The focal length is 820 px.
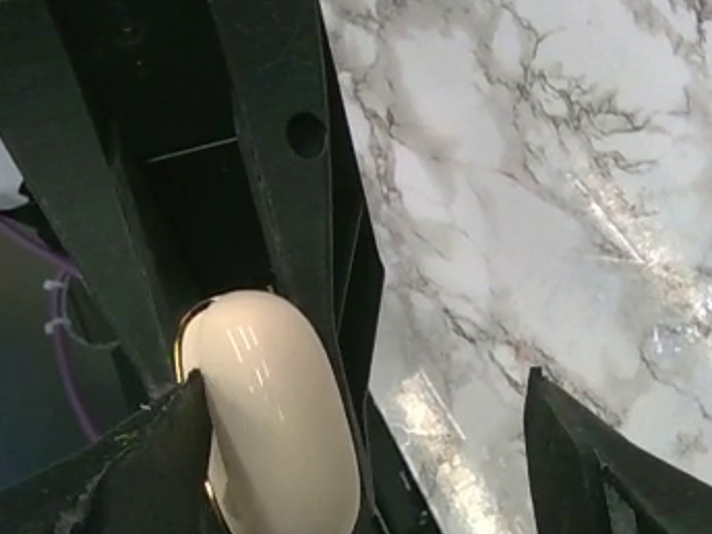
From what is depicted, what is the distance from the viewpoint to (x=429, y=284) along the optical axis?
1.665ft

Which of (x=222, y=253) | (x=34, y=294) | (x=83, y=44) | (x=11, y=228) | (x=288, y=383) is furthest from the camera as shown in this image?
(x=34, y=294)

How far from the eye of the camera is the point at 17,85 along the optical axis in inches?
6.42

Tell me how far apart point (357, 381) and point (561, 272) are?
301 mm

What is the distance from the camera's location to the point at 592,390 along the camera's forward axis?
1.454ft

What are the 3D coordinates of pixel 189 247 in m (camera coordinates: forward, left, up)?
(0.212, 0.043, 0.005)

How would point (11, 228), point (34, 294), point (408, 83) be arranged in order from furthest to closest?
point (34, 294)
point (408, 83)
point (11, 228)

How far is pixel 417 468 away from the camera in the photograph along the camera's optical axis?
0.473 m

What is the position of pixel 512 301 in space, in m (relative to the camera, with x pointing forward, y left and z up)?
(0.480, -0.093, -0.020)

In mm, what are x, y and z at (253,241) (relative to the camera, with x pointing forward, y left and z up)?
(215, 26, 7)

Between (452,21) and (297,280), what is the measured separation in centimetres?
43.4

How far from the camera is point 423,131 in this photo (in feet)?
1.785

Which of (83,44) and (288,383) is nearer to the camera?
(288,383)

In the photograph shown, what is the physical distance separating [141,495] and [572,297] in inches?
15.40

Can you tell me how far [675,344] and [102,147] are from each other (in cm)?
35.3

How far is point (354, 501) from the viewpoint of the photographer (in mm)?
161

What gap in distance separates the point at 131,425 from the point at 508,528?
362 mm

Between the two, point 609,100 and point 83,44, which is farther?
point 609,100

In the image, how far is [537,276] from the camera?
478 millimetres

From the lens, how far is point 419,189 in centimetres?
53.2

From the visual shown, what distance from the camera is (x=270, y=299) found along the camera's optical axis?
16.2cm

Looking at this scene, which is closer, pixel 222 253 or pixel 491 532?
pixel 222 253
